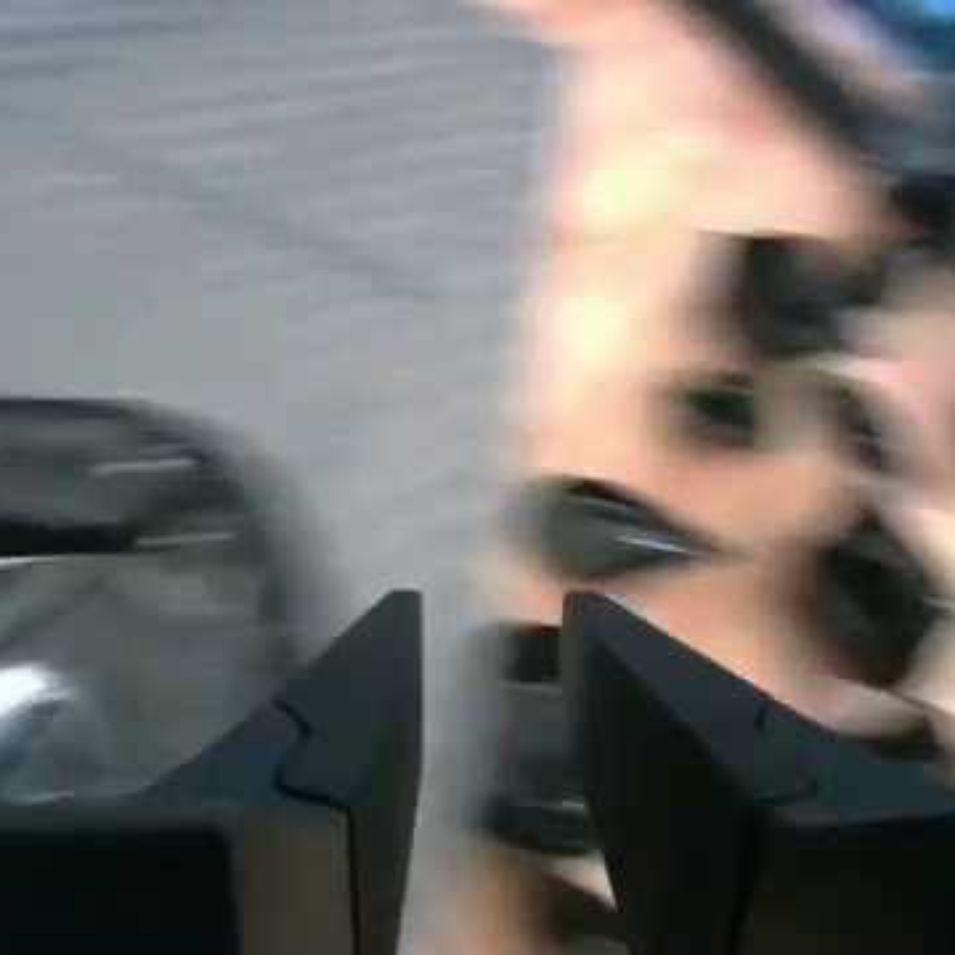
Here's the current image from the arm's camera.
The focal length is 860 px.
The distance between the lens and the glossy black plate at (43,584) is 11.5 inches.
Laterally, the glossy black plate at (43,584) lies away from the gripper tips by 5.5 inches to the left.
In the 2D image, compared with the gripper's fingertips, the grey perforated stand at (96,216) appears higher.
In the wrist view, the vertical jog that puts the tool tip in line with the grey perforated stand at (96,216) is 1.5 inches up.
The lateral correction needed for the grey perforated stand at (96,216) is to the left.
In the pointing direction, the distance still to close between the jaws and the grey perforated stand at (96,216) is 11.3 inches.
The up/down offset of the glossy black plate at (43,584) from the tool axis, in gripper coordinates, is 3.0 inches down.
